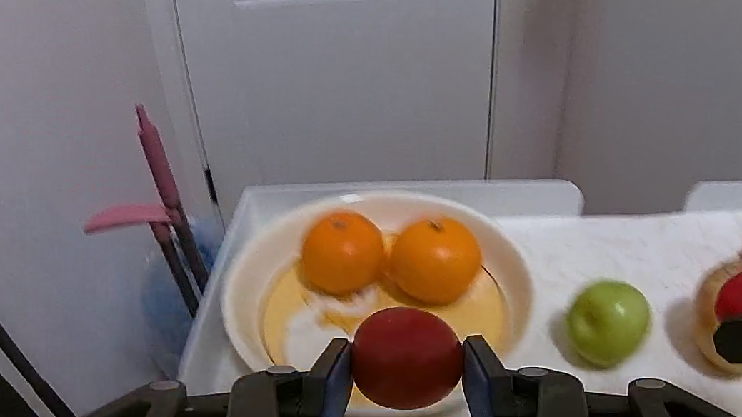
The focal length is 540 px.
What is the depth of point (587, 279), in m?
0.384
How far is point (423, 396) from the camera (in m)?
0.144
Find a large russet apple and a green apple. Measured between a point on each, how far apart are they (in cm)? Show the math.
Large russet apple: pixel (406, 355), depth ≈ 14.3 cm
Green apple: pixel (608, 316), depth ≈ 29.9 cm
Gap across the image ≈ 11.9 cm
Depth gap = 29.9 − 14.3 = 15.6 cm
Distance = √(gap across the image² + depth gap²) = √(11.9² + 15.6²) = 19.6 cm
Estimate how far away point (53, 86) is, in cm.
75.2
